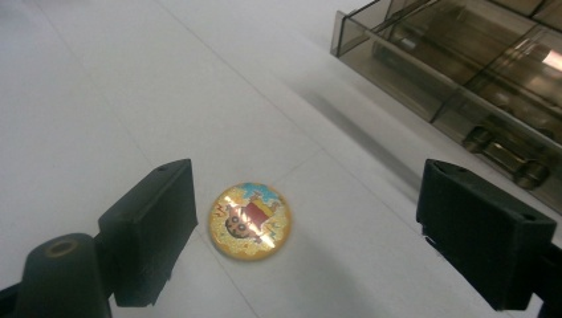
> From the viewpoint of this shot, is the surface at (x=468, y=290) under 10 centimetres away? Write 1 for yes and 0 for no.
0
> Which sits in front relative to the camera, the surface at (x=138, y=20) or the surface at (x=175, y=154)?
Looks like the surface at (x=175, y=154).
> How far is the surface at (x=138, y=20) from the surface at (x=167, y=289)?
Estimated: 24.0 centimetres.
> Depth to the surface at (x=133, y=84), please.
Close to 21.7 centimetres.
